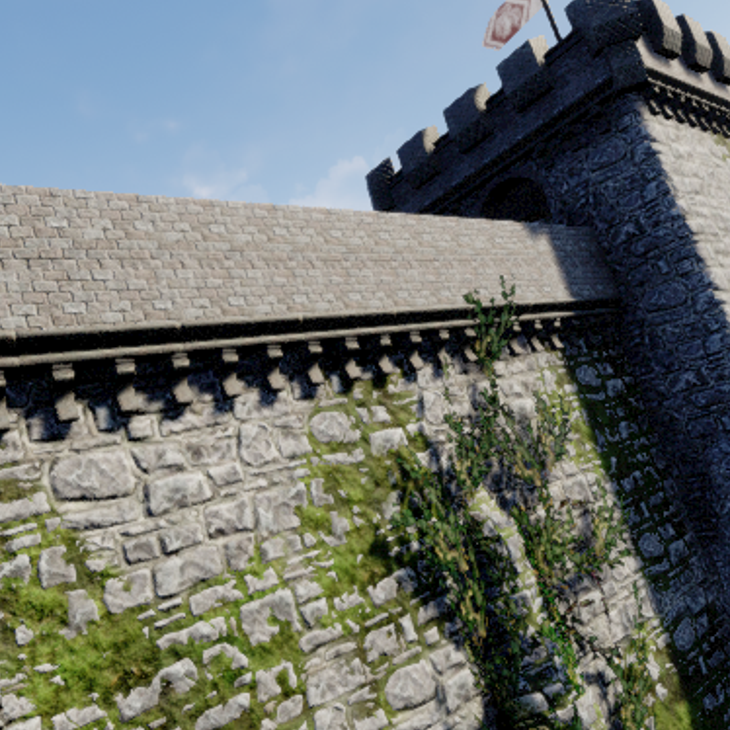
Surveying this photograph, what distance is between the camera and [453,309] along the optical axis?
15.5 meters

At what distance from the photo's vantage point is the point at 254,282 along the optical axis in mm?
11800

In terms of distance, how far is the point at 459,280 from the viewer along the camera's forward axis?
635 inches

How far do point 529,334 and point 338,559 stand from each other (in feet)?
30.4

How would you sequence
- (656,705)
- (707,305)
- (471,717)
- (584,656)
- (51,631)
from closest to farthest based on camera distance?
(51,631)
(471,717)
(584,656)
(656,705)
(707,305)

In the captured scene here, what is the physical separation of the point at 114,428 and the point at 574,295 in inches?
575

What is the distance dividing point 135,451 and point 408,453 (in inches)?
242

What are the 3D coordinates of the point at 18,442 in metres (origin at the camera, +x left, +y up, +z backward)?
(5.11, -1.13, -8.57)

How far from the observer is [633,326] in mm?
21379

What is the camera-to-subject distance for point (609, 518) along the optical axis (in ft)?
56.5

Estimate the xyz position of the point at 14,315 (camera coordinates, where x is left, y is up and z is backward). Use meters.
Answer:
(5.19, 0.74, -8.61)

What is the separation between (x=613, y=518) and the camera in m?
18.1

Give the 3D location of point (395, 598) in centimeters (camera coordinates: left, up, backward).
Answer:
(-52, -452, -1226)

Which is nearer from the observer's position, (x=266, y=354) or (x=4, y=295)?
(x=4, y=295)

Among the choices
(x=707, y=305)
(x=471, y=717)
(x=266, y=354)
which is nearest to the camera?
(x=266, y=354)

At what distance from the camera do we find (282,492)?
37.1 feet

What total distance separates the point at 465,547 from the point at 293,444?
4.76m

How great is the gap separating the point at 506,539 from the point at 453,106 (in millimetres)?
16815

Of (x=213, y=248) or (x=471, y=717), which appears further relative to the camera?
(x=471, y=717)

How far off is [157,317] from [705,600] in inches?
713

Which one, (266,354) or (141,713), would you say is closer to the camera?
(141,713)

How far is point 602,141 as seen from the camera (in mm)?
21507

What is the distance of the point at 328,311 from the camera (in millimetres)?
12835
